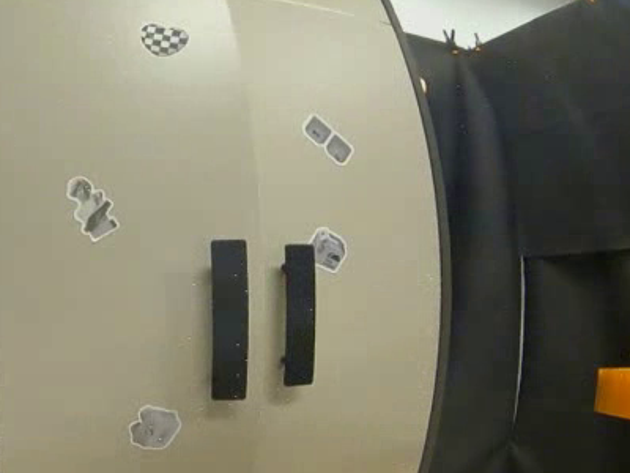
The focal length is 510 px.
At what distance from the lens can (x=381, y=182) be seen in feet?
1.80

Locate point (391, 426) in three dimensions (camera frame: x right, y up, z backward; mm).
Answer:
(103, -222, -532)

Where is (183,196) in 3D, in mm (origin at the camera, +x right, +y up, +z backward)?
(-115, 40, -438)

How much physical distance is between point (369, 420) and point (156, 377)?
0.793 feet

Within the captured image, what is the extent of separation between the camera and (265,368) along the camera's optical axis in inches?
18.14

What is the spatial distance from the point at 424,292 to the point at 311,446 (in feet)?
0.72

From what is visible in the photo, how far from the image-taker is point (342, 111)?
0.54 metres

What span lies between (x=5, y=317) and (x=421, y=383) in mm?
445

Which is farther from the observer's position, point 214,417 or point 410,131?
point 410,131

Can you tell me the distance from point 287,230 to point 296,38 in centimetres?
24.2

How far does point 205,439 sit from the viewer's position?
16.98 inches

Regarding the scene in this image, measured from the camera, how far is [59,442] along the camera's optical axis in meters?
0.38

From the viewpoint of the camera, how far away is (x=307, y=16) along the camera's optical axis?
549 mm

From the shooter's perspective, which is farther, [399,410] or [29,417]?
[399,410]

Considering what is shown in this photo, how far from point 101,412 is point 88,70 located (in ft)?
1.18

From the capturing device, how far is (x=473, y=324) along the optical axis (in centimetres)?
121.4

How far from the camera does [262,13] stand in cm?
51.8

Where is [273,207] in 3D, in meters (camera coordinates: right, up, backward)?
(-0.039, 0.030, -0.483)

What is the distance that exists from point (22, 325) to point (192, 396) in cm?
17.1

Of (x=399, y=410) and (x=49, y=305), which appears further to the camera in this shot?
(x=399, y=410)

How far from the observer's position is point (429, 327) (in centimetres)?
55.9
